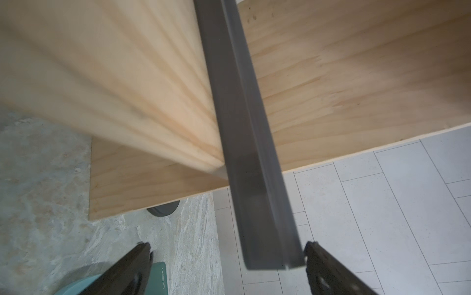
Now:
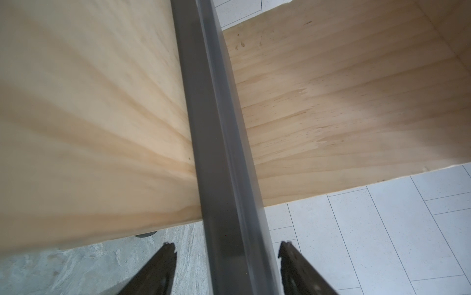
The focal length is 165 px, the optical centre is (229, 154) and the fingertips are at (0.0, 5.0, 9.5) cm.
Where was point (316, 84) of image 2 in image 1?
[331, 50]
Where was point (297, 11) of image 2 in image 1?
out of view
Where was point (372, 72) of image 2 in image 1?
[390, 33]
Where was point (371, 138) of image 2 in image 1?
[388, 99]
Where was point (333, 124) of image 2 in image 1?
[349, 88]
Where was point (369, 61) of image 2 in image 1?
[386, 21]
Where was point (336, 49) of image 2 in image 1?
[350, 13]
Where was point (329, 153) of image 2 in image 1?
[344, 117]
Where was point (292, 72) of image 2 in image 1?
[306, 40]
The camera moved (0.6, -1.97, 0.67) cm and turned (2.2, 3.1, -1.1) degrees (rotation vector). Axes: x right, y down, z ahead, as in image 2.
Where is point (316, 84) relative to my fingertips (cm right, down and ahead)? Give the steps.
Match in image 1: (331, 50)
Lens distortion: small, but non-square pixels can throw off triangulation
Estimated depth ≈ 14.1 cm
Right of the camera ≈ 7.5 cm
Down from the camera ≈ -5.6 cm
Offset = (right, down, depth) − fingertips = (7.5, -5.6, 14.1) − (0.0, 5.0, 9.5) = (7.5, -10.6, 4.6) cm
Is that point where the fingertips would close? no
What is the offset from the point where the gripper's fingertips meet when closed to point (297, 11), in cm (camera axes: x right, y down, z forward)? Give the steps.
Match in image 1: out of view, so can't triangulate
Estimated depth ≈ 16.1 cm
Right of the camera ≈ 6.7 cm
Down from the camera ≈ -13.2 cm
Offset = (right, down, depth) − fingertips = (6.7, -13.2, 16.1) − (0.0, 5.0, 9.5) = (6.7, -18.2, 6.6) cm
Is that point where the fingertips would close? no
